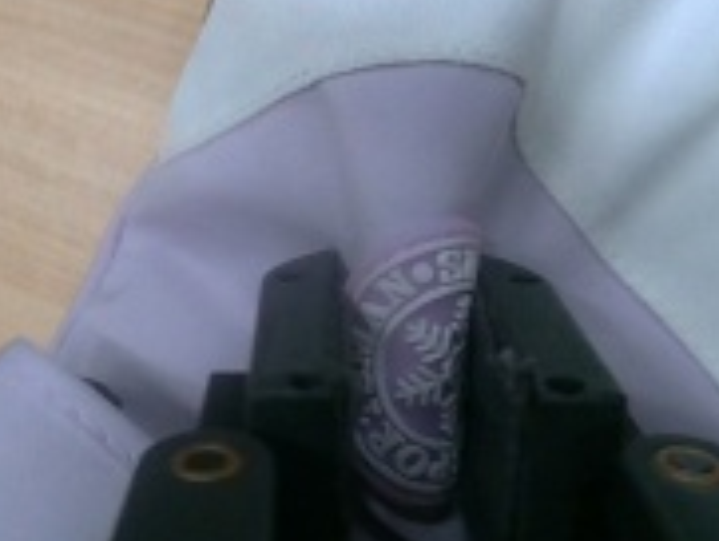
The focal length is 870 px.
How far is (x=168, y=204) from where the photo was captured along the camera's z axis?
0.351ft

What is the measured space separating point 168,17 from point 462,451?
0.344 ft

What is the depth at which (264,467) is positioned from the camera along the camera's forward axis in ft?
0.226

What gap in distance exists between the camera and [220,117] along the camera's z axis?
0.342 feet

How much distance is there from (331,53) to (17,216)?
7.4 centimetres

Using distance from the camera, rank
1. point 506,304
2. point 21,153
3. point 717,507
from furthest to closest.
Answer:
point 21,153
point 506,304
point 717,507

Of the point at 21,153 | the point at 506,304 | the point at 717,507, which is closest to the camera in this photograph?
the point at 717,507

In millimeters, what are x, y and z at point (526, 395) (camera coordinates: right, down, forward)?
(15, 11, 77)

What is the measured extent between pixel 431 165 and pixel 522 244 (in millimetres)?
16

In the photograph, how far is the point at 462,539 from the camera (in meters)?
0.090

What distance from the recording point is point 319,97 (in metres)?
0.095

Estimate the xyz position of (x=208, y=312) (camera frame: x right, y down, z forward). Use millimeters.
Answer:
(-18, 5, 103)

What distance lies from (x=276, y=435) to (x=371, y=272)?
24mm

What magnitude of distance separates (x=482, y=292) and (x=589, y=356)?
1.6cm

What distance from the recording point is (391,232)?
91 millimetres

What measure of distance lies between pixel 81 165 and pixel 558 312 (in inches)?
3.63

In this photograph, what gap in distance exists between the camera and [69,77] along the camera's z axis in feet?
0.507

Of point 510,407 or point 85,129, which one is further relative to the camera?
point 85,129

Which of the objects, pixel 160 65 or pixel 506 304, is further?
pixel 160 65

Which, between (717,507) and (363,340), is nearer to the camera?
(717,507)

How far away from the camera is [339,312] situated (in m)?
0.089

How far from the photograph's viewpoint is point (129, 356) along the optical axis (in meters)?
0.105

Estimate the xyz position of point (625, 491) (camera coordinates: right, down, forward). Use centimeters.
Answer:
(2.2, 1.8, 7.1)
